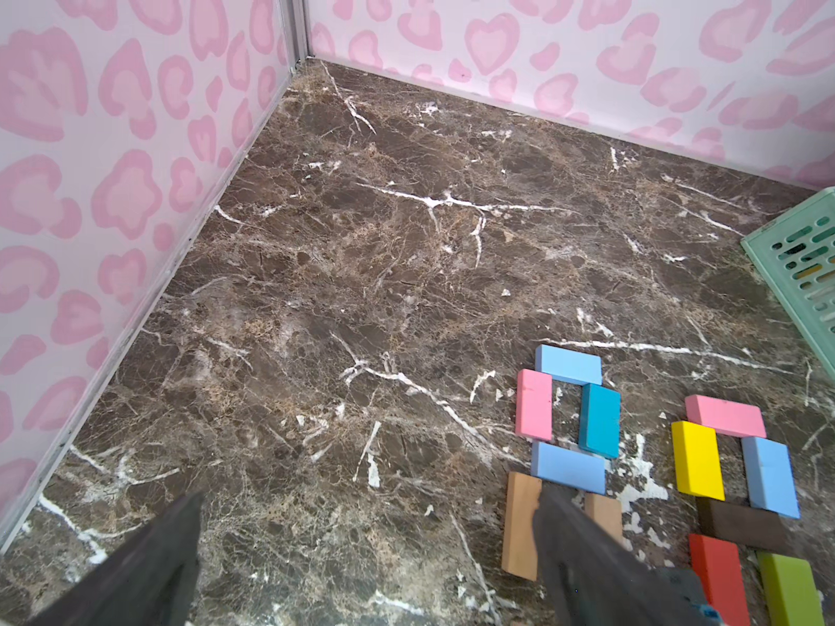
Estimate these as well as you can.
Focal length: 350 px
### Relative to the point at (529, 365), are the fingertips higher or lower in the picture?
In the picture, the fingertips appear lower than the point at (529, 365).

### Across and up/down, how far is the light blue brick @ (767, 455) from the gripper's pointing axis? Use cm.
Shift 37.4 centimeters to the right and 17.1 centimeters down.

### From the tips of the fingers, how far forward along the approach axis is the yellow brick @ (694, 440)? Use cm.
Estimated 18.2 centimeters.

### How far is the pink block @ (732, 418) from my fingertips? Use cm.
About 43.4 centimeters straight-line.

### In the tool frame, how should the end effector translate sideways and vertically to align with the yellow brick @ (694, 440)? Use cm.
The in-plane displacement from the gripper axis to the yellow brick @ (694, 440) amounts to 31.0 centimeters to the right and 16.3 centimeters down.

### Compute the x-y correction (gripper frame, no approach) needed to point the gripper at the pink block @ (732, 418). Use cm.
In the tool frame, pointing the fingers straight at the pink block @ (732, 418) calls for a shift of 35.5 centimeters to the right and 15.2 centimeters down.

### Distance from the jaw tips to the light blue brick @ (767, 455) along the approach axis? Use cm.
Estimated 17.2 centimeters.

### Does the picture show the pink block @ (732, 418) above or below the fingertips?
In the picture, the pink block @ (732, 418) is above the fingertips.

